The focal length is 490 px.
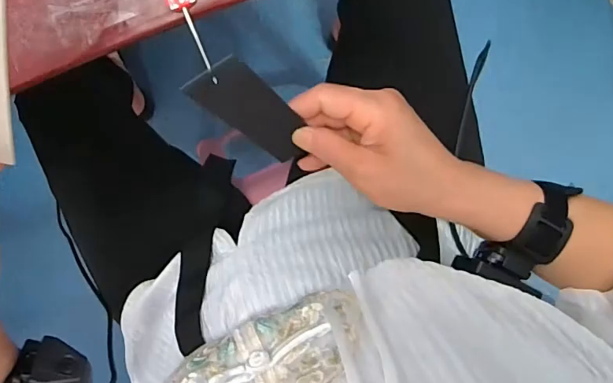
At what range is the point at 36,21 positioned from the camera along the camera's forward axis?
0.210 metres

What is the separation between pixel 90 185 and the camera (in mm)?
459

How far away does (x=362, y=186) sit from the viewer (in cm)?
28.8

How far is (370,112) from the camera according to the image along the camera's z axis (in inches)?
10.90

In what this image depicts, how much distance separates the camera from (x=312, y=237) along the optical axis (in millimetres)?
371

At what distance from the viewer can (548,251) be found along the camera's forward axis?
292 mm

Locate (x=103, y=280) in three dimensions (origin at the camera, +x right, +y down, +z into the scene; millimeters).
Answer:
(-198, 97, 451)

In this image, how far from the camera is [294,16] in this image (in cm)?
88.1

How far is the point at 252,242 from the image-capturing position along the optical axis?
1.259ft

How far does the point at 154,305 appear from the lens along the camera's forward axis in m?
0.414
